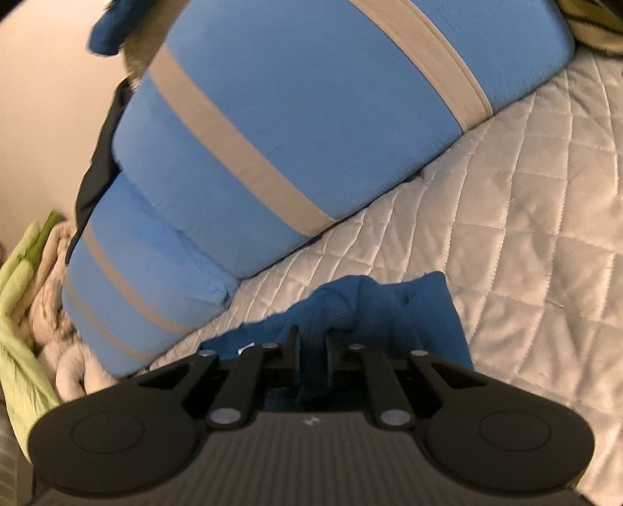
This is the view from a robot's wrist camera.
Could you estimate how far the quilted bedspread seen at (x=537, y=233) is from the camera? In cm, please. I'd say 15.0 cm.
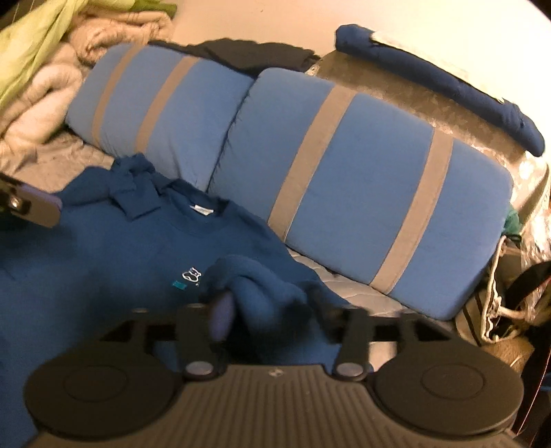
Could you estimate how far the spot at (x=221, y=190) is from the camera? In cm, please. I'd say 50.8 cm.
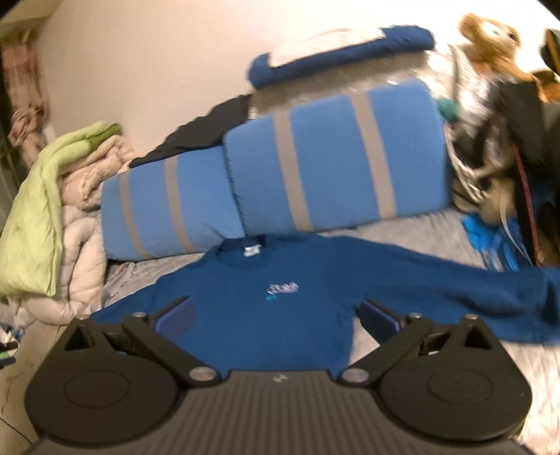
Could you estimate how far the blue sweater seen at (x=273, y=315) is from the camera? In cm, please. I'd say 48.0 cm.
